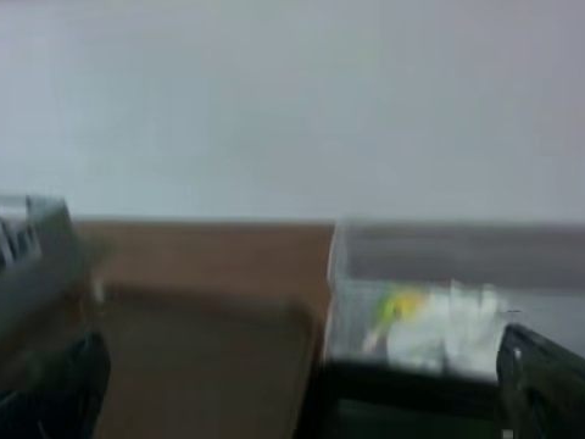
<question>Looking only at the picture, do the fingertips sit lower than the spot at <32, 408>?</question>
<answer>no</answer>
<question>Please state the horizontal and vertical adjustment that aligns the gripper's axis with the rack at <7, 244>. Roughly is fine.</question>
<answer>left by 31 centimetres; down by 13 centimetres</answer>
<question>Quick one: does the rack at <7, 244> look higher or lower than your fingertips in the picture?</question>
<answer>higher</answer>
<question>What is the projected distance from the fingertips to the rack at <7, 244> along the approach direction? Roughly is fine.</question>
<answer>29 centimetres</answer>
